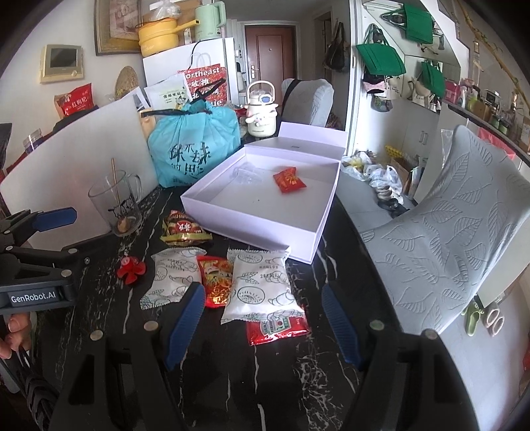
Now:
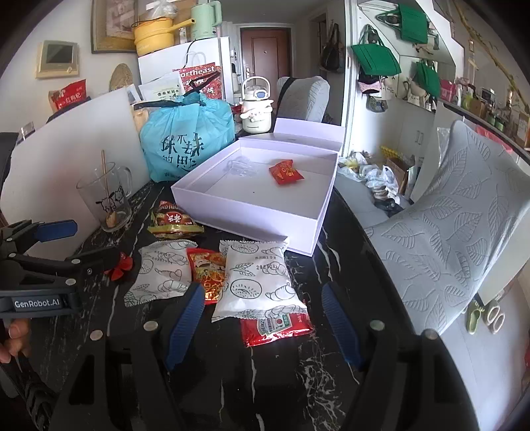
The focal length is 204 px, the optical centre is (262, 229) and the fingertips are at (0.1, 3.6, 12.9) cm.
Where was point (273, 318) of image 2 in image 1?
[274, 320]
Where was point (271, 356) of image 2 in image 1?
[272, 354]
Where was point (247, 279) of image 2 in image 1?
[252, 287]
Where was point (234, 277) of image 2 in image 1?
[240, 285]
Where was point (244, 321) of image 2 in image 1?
[249, 323]
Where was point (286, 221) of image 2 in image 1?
[288, 233]
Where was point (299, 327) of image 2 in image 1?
[297, 329]
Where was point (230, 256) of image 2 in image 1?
[237, 265]
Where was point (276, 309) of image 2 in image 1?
[277, 313]
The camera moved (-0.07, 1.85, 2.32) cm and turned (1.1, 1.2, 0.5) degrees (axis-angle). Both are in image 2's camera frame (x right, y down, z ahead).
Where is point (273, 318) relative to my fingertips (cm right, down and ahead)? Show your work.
Match in image 1: (274, 320)
Lens distortion: small
With the camera's turn undone = (274, 320) rotated by (-1.1, -1.2, -0.5) degrees = (271, 325)
Shift in y = 325 − 318 = 7 px, too small to triangulate
Estimated depth ≈ 19.2 cm
Right of the camera ≈ 1.1 cm
Down from the camera ≈ 8.9 cm
Offset = (right, down, depth) − fingertips = (1.1, 8.9, 19.2) − (0.1, 3.6, 12.9) = (1.0, 5.3, 6.3) cm
If I closed now, would that point be between the fingertips? no
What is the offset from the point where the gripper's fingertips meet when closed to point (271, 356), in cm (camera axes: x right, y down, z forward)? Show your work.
Match in image 1: (272, 354)
Lens distortion: too large to triangulate
Estimated depth ≈ 17.0 cm
Right of the camera ≈ 0.8 cm
Down from the camera ≈ 12.3 cm
Offset = (right, down, depth) − fingertips = (0.8, 12.3, 17.0) − (0.1, 3.6, 12.9) = (0.7, 8.7, 4.1) cm
If I closed now, would that point be between the fingertips? no
